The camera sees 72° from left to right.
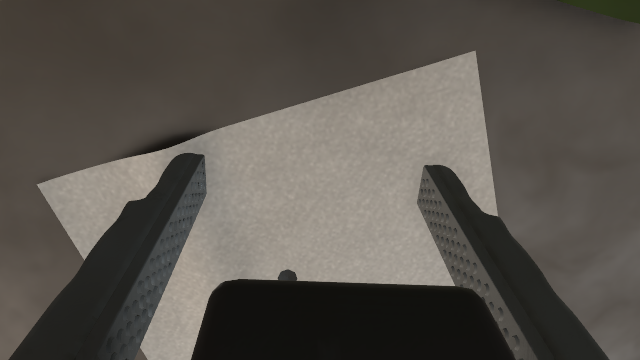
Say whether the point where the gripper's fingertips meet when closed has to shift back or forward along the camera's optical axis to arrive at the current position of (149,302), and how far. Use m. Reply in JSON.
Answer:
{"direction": "back", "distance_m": 0.063}

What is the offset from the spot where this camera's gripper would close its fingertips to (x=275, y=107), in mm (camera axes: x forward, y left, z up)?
(21, 17, 31)

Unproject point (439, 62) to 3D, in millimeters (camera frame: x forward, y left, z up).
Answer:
(186, -50, 49)

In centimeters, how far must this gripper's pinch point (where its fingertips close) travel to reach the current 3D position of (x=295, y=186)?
3.9

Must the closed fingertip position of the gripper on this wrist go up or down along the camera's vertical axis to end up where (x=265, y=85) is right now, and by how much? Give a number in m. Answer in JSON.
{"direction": "up", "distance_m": 0.039}

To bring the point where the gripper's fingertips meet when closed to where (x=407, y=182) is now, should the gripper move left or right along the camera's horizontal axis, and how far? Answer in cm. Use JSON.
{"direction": "right", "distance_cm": 4.3}

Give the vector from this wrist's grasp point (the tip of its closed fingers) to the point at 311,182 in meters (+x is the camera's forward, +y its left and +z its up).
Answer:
(0.037, 0.002, -0.001)

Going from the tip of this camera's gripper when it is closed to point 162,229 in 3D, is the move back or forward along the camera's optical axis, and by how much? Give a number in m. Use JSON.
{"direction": "back", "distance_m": 0.053}

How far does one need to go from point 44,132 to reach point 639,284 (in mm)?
308

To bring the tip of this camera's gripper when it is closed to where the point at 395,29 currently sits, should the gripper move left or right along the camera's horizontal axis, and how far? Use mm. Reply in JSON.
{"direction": "right", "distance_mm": 33}

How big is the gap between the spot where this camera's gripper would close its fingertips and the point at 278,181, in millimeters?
40

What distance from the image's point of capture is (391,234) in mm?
220

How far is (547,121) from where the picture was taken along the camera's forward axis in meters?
0.200

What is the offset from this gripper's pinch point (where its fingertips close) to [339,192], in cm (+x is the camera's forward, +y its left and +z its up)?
(4.0, -1.1, -0.6)

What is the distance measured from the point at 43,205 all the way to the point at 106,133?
0.160 feet

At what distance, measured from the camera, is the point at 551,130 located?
20.2 cm

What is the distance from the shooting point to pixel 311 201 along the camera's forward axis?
8.27 inches

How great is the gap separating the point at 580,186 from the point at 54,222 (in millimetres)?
251

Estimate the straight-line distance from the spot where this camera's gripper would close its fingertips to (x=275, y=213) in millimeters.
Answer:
50

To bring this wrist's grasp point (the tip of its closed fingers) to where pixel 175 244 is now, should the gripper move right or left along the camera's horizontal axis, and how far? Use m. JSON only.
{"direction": "left", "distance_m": 0.040}
